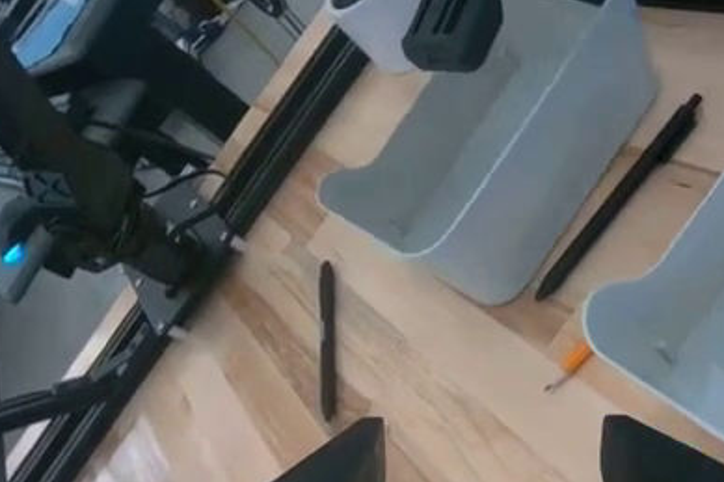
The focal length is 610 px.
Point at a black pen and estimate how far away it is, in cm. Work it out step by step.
Position in the image: (676, 131)
Opposite edges: (539, 300), (700, 101)
Size in the image = sqrt((700 - 539)^2 + (300 - 101)^2) = 256 px
Actual size: about 14.2 cm
Distance = focal length * actual size / size in the image = 610 * 14.2 / 256 = 33.8 cm
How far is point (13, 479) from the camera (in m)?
0.655
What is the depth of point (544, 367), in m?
0.333
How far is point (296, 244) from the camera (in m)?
0.538
